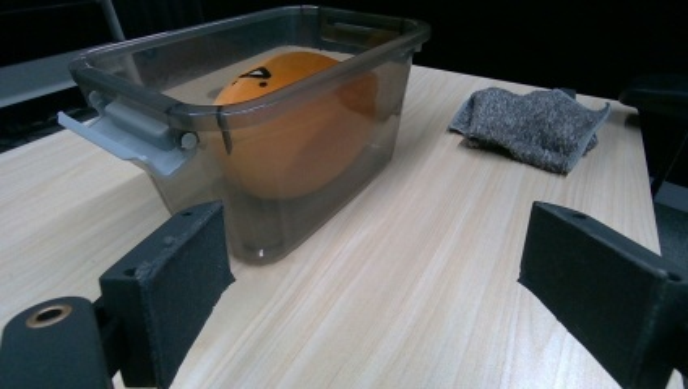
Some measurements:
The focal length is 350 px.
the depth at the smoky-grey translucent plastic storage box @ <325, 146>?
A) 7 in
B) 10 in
B
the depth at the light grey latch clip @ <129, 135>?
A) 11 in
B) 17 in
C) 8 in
C
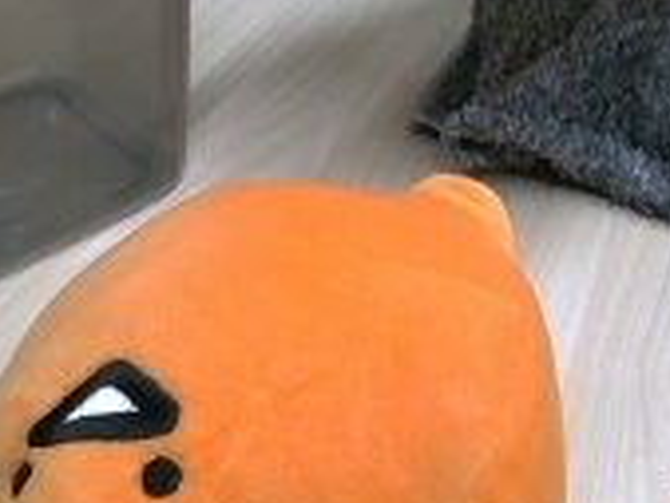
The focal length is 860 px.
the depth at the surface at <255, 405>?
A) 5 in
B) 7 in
A
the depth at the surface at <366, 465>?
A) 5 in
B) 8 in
A
